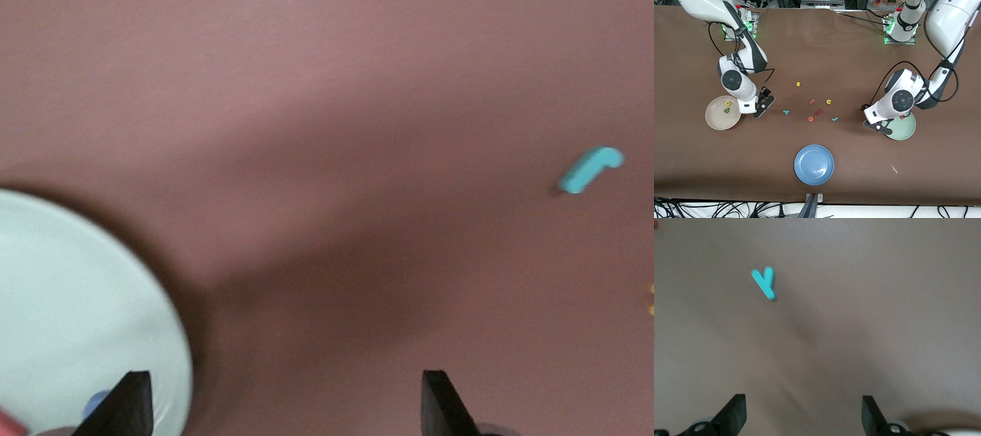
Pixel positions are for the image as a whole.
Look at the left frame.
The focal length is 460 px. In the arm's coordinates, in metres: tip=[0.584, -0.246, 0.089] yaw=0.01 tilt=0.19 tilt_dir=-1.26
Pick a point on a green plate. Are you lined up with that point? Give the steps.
Green plate: pixel (55, 274)
Spot straight below the gripper: (288, 272)
Error right in the picture ~ -0.125 m
Error up in the picture ~ 0.007 m
Picture right, in the arm's axes = (cos(yaw), sin(yaw)) = (cos(0.01), sin(0.01)) = (1.000, 0.010)
Picture up, in the arm's axes = (-sin(yaw), cos(yaw)) = (-0.010, 1.000)
Move = error right * picture right + error up * picture up = -0.125 * (1.000, 0.010) + 0.007 * (-0.010, 1.000) = (-0.125, 0.006) m
Goal = tip + move = (0.584, -0.246) + (-0.125, 0.006) = (0.459, -0.240) m
Distance to move = sqrt((-0.125)**2 + 0.006**2) = 0.125 m
Lined up (within 0.02 m)? 0.125 >= 0.02, so no
